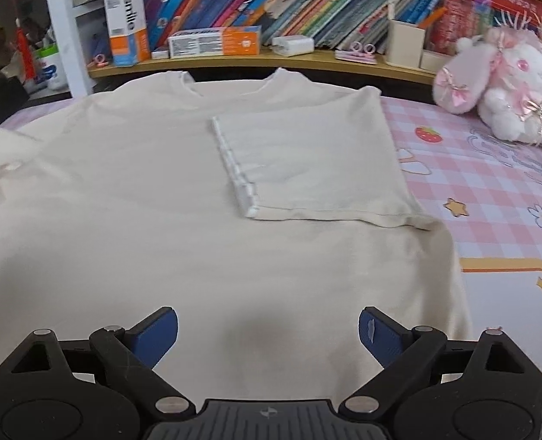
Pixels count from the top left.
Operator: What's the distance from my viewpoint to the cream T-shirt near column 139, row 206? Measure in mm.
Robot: It's 267 mm away.
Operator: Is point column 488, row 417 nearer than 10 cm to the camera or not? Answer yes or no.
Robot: Yes
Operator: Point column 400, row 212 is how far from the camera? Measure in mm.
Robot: Its depth is about 249 mm.
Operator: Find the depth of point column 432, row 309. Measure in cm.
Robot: The depth is 18.9 cm.
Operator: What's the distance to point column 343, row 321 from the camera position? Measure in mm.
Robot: 189 mm or so.
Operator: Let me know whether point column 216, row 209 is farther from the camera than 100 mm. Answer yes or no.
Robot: Yes
